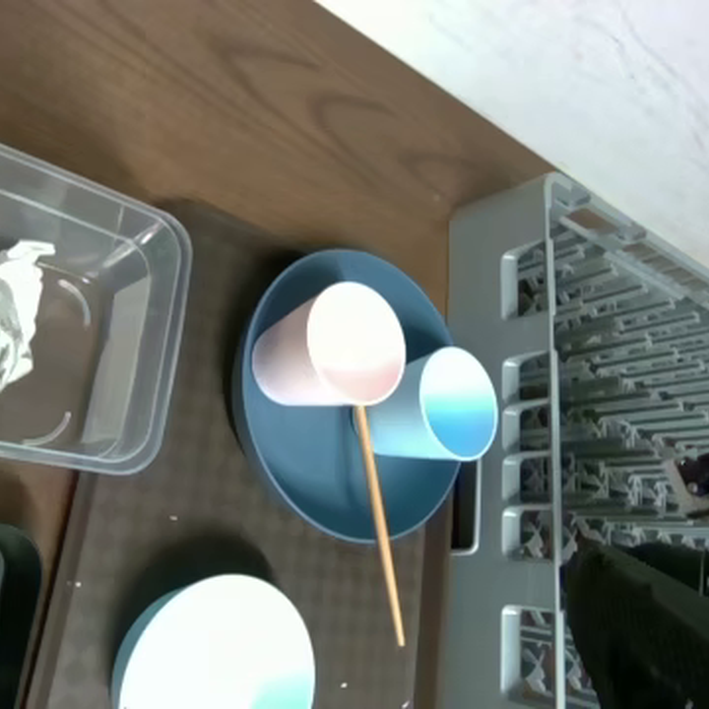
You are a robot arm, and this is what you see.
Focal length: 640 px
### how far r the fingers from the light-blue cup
13.3 in

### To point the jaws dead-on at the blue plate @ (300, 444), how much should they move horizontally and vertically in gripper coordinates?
0.7 in right, 7.3 in down

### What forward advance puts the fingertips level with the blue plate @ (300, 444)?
12.3 in

